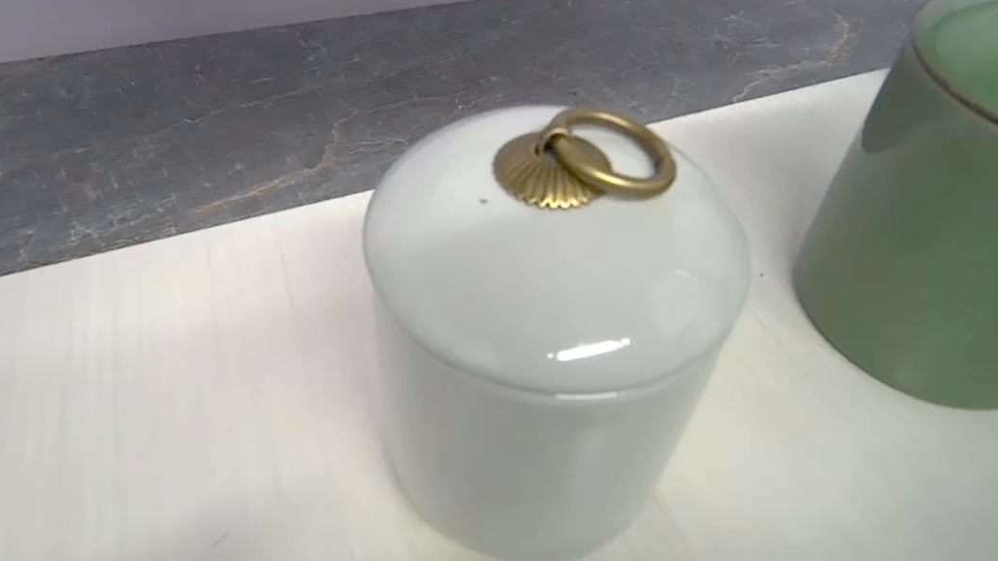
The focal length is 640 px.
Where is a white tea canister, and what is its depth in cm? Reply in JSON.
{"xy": [553, 238], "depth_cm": 11.5}
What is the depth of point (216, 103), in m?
0.417
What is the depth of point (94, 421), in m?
0.186
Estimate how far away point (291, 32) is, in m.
0.479
